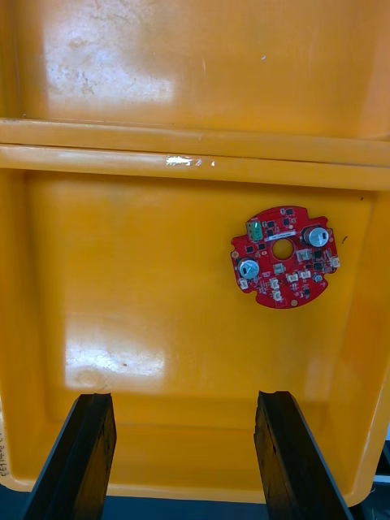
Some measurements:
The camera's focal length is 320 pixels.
the red circuit board width (centimetres): 9.1
camera range to the red circuit board (centimetres): 28.3
